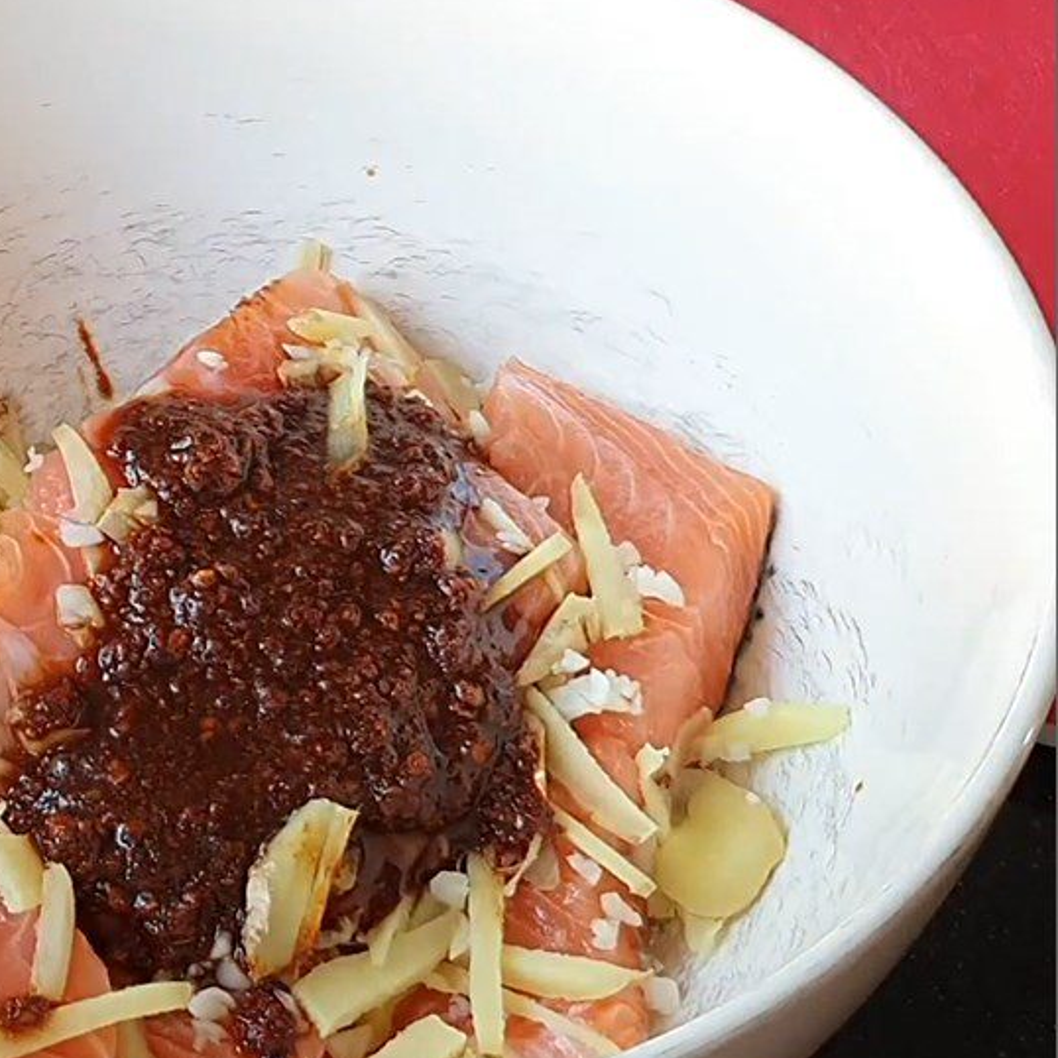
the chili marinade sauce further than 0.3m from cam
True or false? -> true
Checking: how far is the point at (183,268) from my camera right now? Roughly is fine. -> about 0.50m
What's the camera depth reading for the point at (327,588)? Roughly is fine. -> about 0.44m
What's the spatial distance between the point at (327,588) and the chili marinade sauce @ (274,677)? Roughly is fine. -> about 0.02m
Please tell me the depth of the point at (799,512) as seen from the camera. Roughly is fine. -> about 0.45m
